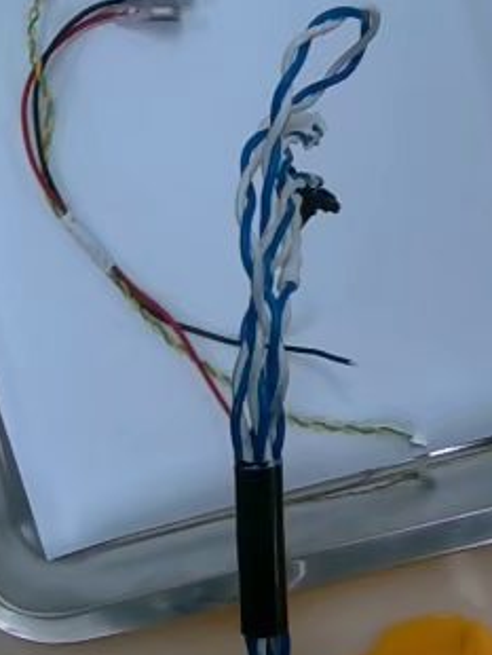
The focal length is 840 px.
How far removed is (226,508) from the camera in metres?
0.29

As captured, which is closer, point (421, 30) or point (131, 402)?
point (421, 30)

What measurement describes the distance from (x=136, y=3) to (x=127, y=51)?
0.02m

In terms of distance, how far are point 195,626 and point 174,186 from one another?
157 mm

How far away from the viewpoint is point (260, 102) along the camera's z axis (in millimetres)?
270

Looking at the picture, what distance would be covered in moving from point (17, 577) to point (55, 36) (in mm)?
180

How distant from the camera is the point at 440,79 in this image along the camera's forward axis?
0.26 m

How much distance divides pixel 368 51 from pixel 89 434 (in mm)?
159

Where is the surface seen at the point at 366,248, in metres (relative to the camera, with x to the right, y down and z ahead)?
(0.040, -0.026, 0.274)

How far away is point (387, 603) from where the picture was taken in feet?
0.97

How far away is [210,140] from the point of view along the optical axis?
273mm

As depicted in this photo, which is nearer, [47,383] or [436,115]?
[436,115]

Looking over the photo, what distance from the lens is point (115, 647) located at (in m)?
0.31

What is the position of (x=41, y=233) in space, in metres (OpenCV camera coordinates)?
(-0.069, -0.032, 0.283)

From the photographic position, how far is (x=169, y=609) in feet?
0.89

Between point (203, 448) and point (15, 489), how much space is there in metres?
0.07

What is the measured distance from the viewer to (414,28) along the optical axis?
10.32 inches

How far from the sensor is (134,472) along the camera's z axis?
293 millimetres

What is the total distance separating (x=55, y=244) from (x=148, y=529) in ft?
0.34

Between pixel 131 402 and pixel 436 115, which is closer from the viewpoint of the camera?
pixel 436 115

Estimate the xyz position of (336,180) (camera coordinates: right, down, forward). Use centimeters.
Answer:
(3.0, -4.8, 27.1)
